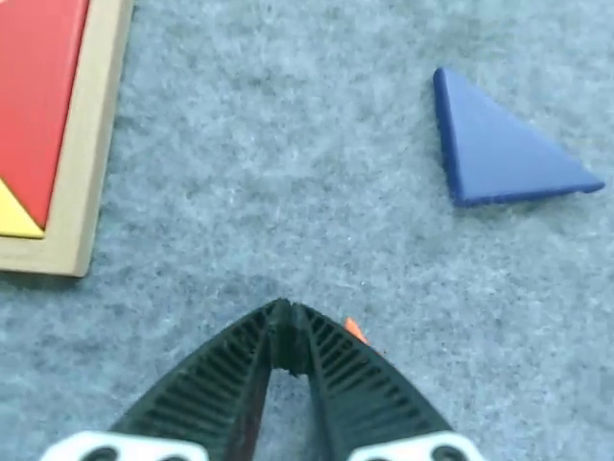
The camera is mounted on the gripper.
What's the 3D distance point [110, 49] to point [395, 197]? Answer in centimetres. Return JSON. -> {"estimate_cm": 10.2}
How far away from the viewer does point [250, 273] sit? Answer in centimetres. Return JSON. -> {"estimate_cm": 13.5}
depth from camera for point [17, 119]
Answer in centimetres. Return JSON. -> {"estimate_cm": 13.0}
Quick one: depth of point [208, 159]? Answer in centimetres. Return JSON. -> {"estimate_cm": 14.0}
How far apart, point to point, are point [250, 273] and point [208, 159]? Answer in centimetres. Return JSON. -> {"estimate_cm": 3.9}
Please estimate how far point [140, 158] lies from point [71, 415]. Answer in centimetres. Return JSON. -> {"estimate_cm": 7.9}
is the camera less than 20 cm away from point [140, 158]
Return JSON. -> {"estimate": true}
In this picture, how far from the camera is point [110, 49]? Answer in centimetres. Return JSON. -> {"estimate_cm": 13.6}
